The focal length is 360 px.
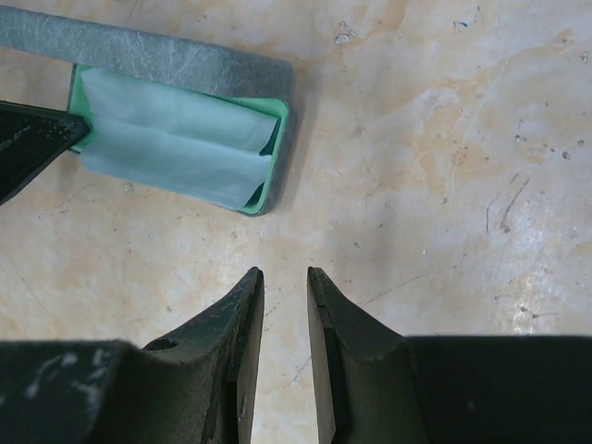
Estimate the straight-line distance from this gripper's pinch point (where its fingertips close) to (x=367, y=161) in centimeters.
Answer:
8.2

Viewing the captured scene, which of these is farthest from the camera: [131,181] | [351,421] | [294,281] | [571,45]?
[131,181]

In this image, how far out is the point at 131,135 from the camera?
0.24 meters

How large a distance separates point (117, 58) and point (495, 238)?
188 mm

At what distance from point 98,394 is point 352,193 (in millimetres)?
176

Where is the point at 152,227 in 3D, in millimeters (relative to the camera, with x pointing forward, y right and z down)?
(248, -99, 1)

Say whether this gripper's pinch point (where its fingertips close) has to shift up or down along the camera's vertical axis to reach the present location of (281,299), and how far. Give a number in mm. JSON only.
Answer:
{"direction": "down", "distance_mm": 24}

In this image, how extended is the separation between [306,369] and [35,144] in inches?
8.63

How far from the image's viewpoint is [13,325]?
12.30 inches

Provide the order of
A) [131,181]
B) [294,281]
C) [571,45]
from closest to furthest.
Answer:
1. [571,45]
2. [294,281]
3. [131,181]

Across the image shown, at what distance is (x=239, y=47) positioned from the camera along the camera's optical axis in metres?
0.21

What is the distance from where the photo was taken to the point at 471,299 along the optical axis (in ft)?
0.59

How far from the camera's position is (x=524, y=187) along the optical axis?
16.9 centimetres

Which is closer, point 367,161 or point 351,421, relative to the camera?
point 351,421

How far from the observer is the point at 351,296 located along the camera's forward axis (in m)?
0.20

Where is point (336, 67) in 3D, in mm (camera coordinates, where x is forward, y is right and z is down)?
(195, 22, -85)

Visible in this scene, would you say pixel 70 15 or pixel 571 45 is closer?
pixel 571 45

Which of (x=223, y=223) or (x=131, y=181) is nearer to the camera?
(x=223, y=223)

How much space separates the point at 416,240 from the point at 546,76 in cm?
9.4

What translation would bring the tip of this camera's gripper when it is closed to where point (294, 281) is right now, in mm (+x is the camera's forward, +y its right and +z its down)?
(65, 3, 13)

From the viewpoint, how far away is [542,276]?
169 mm

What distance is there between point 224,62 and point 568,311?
7.41 inches

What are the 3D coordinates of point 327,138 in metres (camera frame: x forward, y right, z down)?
(0.200, 0.018, -0.048)

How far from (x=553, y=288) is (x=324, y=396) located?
13.6 centimetres

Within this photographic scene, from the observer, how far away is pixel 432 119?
18.0 centimetres

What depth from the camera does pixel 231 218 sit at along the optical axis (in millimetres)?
226

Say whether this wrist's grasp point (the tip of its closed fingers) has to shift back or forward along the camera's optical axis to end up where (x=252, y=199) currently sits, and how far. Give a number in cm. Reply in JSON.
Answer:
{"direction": "forward", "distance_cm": 5.9}
